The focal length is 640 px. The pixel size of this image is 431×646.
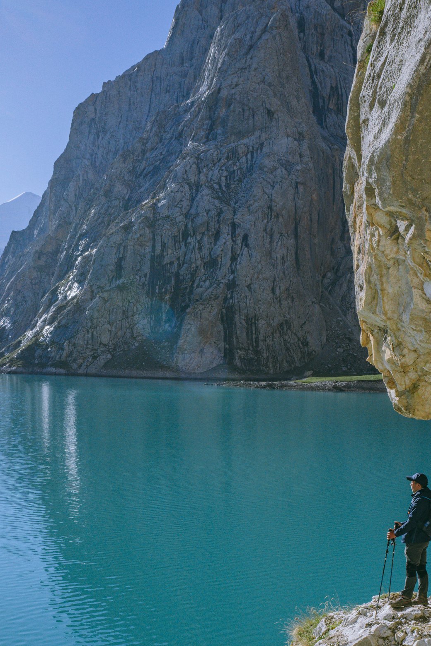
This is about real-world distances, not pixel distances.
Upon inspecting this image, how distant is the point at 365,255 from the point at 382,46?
2.77m

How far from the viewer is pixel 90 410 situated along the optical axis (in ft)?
226

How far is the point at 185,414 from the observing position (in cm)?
6552

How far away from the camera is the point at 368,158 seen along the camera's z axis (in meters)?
8.53

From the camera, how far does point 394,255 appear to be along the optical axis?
8.98m

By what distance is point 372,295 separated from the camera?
33.2 ft

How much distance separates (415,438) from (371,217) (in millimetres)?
44419

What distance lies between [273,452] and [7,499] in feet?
60.5

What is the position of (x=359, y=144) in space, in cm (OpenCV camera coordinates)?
(228, -273, 1052)

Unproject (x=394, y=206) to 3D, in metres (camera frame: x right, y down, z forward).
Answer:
(2.18, -1.38, 8.02)

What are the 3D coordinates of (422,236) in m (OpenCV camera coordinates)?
(2.50, -1.01, 7.85)

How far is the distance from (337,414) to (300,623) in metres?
57.8

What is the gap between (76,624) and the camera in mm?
18611

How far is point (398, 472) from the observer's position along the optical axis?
37262mm

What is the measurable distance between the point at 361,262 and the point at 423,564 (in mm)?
4784

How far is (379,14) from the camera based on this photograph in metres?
10.1

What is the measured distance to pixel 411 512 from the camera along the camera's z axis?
8.35 metres
